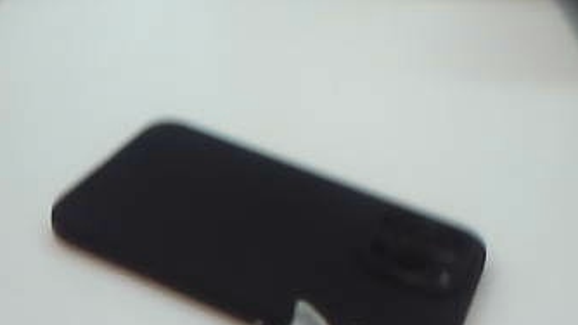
Camera distance of the black phone seen at 251,235?
Answer: roughly 306 mm
How long is the black phone seen at 251,235 in actual size?
Answer: roughly 160 mm
